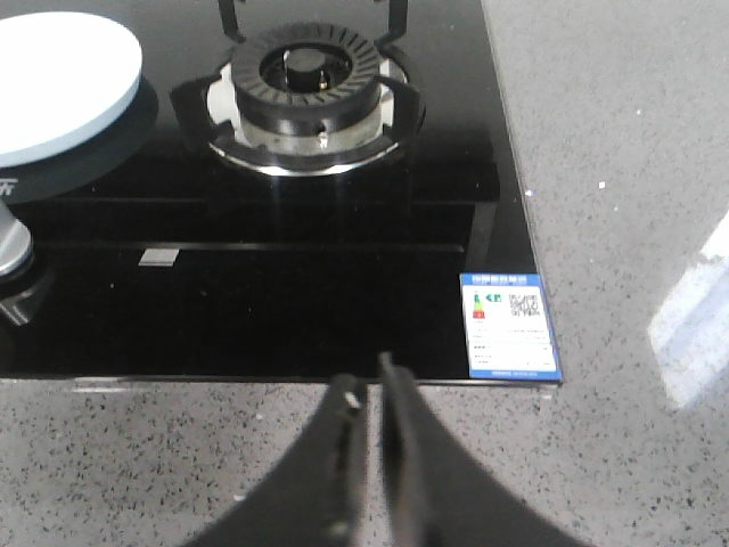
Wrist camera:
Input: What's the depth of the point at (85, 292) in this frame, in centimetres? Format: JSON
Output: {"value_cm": 32.4}
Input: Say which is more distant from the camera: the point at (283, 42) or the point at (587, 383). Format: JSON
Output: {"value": "point at (283, 42)"}
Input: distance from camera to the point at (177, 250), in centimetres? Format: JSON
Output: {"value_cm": 34.2}
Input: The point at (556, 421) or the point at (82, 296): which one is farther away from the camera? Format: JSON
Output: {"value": "point at (82, 296)"}
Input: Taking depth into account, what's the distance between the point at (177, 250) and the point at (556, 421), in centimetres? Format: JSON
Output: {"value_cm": 23.4}
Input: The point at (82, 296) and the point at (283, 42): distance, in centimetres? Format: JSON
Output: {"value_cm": 23.6}
